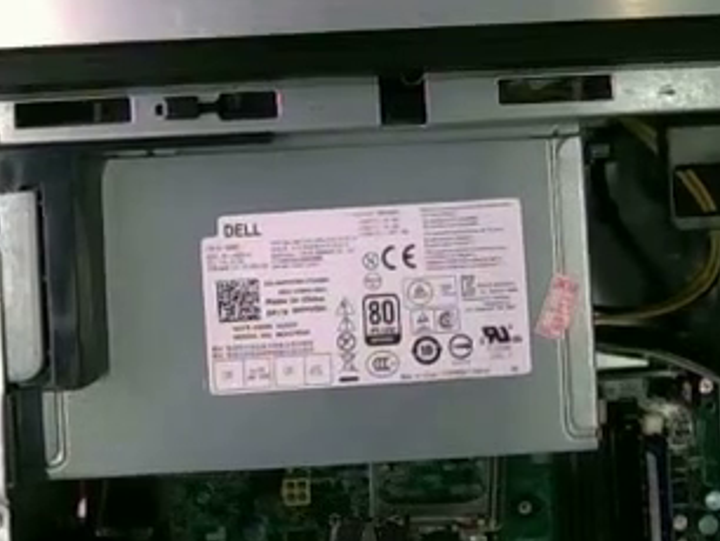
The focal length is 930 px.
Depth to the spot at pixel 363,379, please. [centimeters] 22.7 centimeters
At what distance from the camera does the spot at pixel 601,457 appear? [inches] 14.6 inches
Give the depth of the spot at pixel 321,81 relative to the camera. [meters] 0.212 meters
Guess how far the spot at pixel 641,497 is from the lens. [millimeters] 365 millimeters
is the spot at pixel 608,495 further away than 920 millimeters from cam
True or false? false
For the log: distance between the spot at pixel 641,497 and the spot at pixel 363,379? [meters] 0.184 meters
